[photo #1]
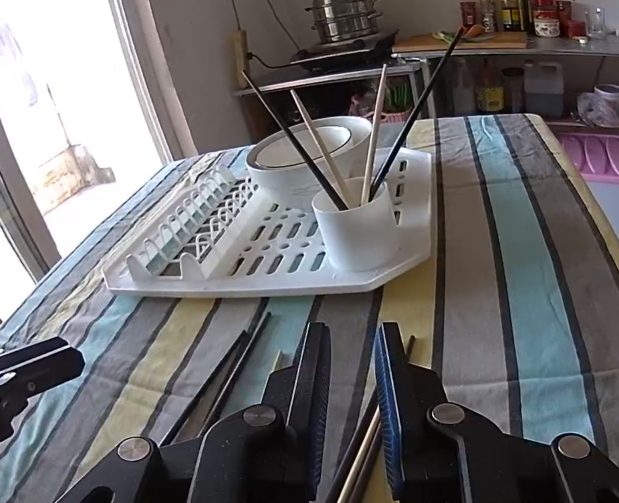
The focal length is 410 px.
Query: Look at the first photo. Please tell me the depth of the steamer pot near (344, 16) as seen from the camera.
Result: approx. 131.3 cm
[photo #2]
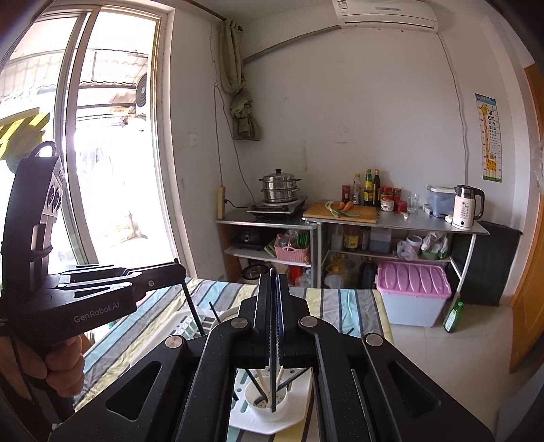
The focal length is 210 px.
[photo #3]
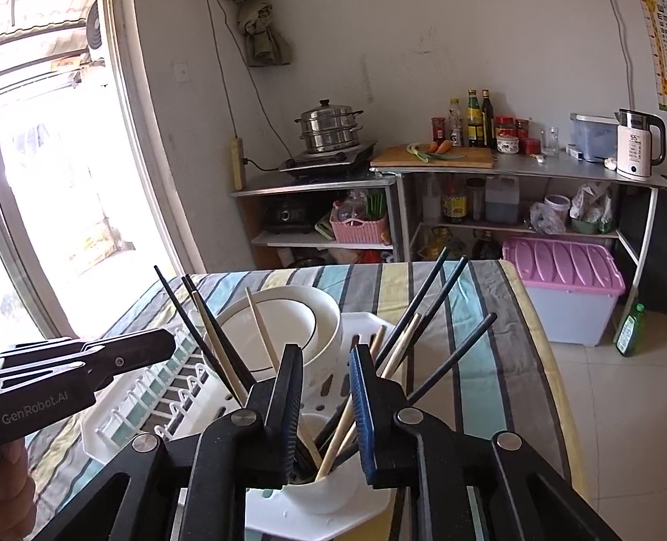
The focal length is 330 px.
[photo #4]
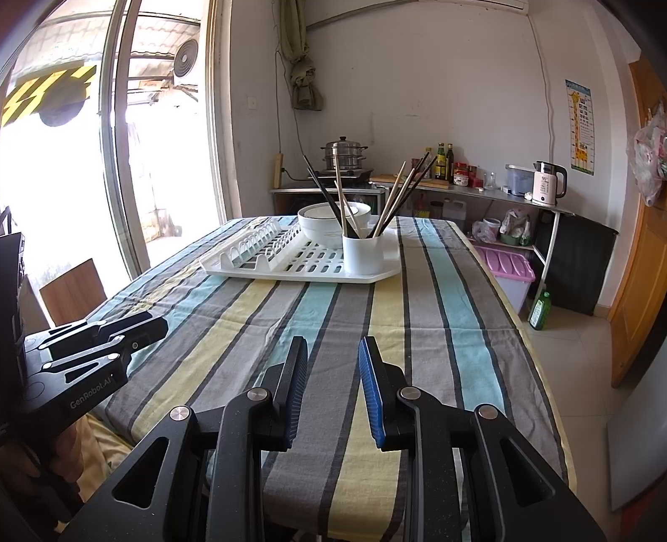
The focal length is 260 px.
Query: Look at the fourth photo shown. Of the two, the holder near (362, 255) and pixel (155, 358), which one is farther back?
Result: the holder near (362, 255)
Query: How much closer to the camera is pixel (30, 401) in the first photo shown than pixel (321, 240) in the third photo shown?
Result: 106.7 cm
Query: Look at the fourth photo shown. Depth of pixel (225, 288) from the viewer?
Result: approx. 41.7 cm
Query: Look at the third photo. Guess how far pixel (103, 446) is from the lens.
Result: approx. 27.6 cm
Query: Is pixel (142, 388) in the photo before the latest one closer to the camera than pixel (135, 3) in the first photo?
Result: yes
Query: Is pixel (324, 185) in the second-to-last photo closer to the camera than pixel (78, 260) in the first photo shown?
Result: no
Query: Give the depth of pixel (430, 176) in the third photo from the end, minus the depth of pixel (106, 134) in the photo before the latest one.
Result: -104.2 cm
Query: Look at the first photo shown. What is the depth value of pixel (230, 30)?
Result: approx. 143.0 cm
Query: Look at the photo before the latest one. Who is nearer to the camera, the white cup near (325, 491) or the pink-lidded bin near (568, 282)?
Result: the white cup
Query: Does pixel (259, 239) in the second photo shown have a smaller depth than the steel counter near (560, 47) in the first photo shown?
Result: no
